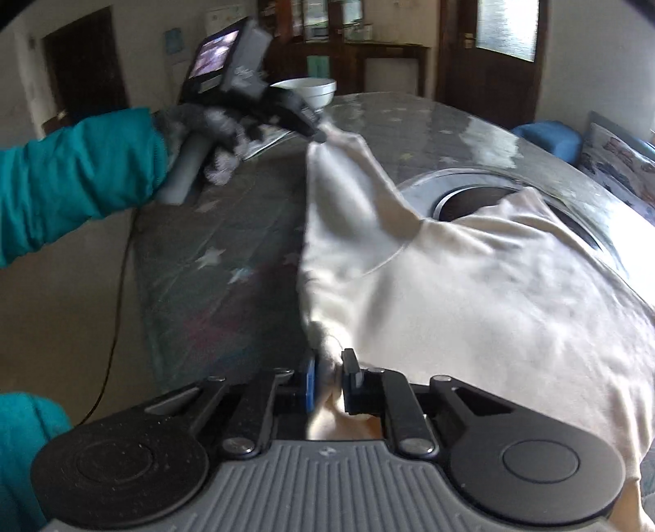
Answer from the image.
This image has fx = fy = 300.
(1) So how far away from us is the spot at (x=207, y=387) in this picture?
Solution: 80 mm.
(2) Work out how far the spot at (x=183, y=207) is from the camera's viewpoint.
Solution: 311 mm.
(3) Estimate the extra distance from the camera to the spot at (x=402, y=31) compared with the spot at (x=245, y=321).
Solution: 1592 mm.
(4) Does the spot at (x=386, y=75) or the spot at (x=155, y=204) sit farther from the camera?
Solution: The spot at (x=386, y=75).
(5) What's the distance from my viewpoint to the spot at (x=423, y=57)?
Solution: 1808 mm.
